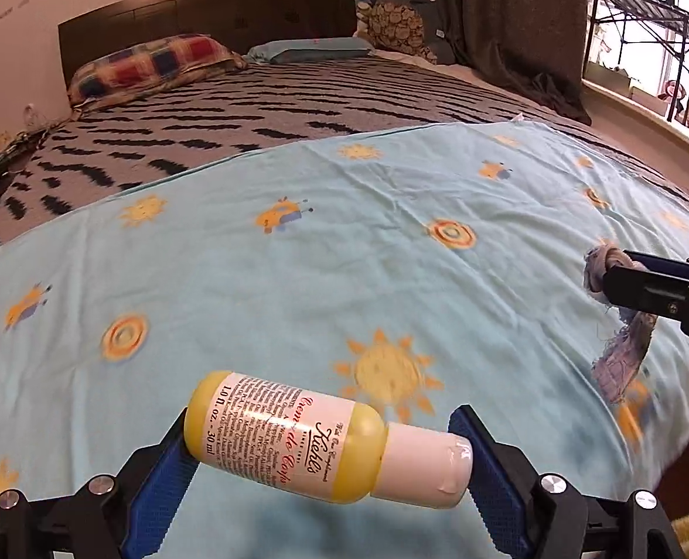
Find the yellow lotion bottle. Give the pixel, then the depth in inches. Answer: x=326, y=447, 3.3 in
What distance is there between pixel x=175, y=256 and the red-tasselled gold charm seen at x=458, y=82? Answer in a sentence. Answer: The camera can't see the red-tasselled gold charm from here.
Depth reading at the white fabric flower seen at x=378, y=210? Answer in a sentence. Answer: I can't answer that: there isn't a white fabric flower in the photo.
